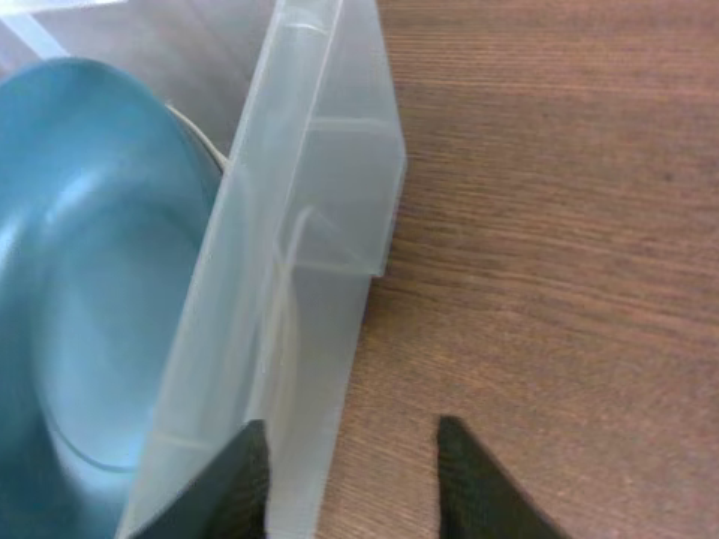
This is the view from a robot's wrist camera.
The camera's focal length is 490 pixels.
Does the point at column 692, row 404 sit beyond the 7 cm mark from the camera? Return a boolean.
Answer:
True
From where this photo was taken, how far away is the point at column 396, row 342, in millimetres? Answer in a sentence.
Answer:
The point at column 396, row 342 is at a depth of 210 mm.
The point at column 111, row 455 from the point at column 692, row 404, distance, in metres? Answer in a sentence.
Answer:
From the point at column 111, row 455 to the point at column 692, row 404 it is 0.235 m.
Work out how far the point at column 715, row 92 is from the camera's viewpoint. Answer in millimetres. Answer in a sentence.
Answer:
In this image, the depth of the point at column 715, row 92 is roughly 204 mm.
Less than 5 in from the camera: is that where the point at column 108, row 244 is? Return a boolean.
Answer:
False
